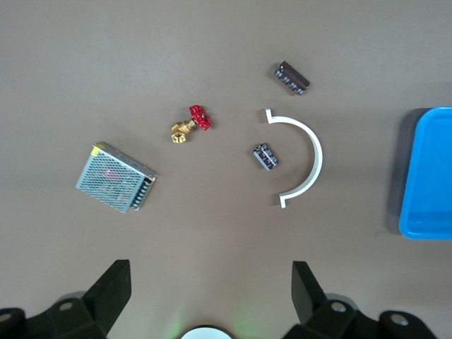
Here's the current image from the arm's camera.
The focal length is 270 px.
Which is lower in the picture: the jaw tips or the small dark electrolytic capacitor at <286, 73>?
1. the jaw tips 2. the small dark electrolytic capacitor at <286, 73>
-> 1
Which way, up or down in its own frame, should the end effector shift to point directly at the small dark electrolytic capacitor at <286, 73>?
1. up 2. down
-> 1
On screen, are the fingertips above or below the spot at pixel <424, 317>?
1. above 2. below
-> 1
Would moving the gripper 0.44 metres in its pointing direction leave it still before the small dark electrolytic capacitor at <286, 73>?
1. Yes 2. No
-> 2
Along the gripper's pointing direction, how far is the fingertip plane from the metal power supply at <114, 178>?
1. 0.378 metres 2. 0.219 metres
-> 1
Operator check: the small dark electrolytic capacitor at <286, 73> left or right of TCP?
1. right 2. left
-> 1
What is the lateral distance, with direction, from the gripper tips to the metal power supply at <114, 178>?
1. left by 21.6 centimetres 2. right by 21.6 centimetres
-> 1
